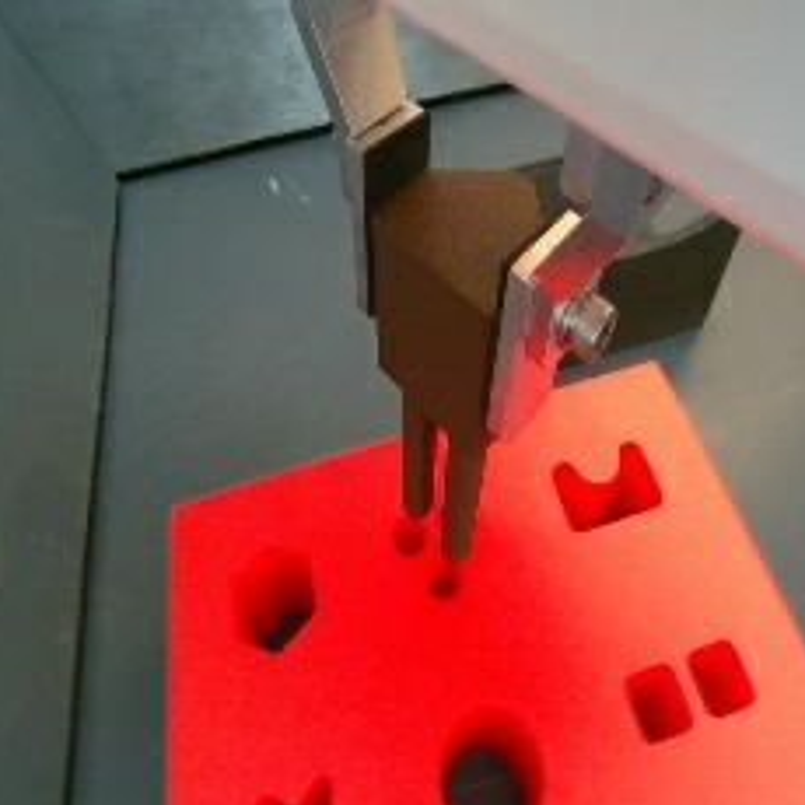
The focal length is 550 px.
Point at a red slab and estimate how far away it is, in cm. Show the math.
Location: (663, 719)
Endpoints: (173, 630), (799, 630)
Apparent size = 799 − 173 = 626 px
Real size ≈ 23.7 cm
Depth = focal length × real size ÷ apparent size = 550 × 23.7 ÷ 626 = 20.8 cm
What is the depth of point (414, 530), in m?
0.23
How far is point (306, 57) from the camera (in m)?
0.43
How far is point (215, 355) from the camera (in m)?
0.34
